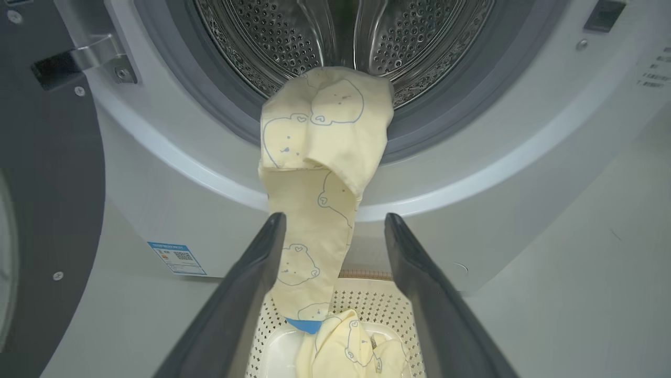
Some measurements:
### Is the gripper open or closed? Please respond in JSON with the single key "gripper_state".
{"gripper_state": "open"}

### If I'm looking through this camera, how far away is the blue sticker at pixel column 176, row 258, in cm?
40.8 cm

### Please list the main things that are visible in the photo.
The photo shows a front-loading washing machine, patterned fabric, a perforated basket, a sticker and two gripper fingers.

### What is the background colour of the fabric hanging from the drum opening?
The fabric is pale yellow.

### Say how far the point at column 350, row 190 is from the blue sticker at pixel column 176, row 258. [cm]
32.6 cm

### Depth reading at the point at column 350, row 190, in cm?
26.9 cm

